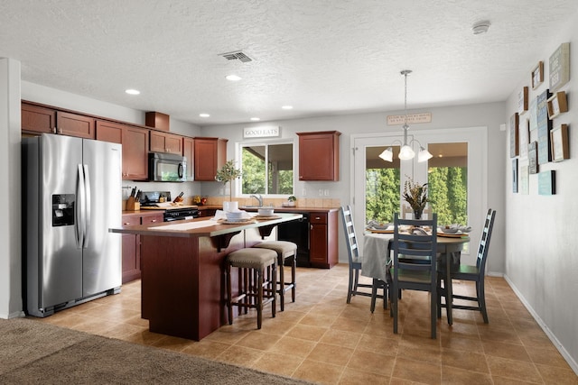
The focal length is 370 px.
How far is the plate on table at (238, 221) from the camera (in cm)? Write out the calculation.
Opposite edges: (218, 221), (255, 221)
Real size ≈ 33.1 cm
Apparent size = 255 - 218 = 37 px
Distance = focal length × real size / apparent size = 370 × 33.1 / 37 = 331.0 cm
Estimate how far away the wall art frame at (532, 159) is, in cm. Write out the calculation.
Opposite edges: (532, 142), (533, 174)
Real size ≈ 30.2 cm
Apparent size = √((533 - 532)² + (174 - 142)²) = 32 px
Distance = focal length × real size / apparent size = 370 × 30.2 / 32 = 349.2 cm
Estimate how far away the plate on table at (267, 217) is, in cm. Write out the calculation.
Opposite edges: (253, 218), (281, 217)
Real size ≈ 28.4 cm
Apparent size = √((281 - 253)² + (218 - 217)²) = 28 px
Distance = focal length × real size / apparent size = 370 × 28.4 / 28 = 375.3 cm
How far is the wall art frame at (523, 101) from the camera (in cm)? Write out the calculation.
Opposite edges: (523, 86), (522, 113)
Real size ≈ 28.8 cm
Apparent size = √((523 - 522)² + (113 - 86)²) = 27 px
Distance = focal length × real size / apparent size = 370 × 28.8 / 27 = 394.7 cm
